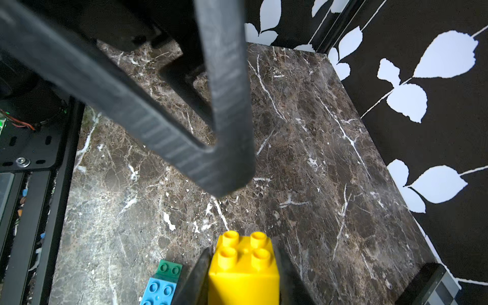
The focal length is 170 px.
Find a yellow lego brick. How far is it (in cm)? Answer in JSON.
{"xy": [243, 271], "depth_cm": 7.7}
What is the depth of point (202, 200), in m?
0.306
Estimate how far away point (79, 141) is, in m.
0.289
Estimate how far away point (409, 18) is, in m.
0.439
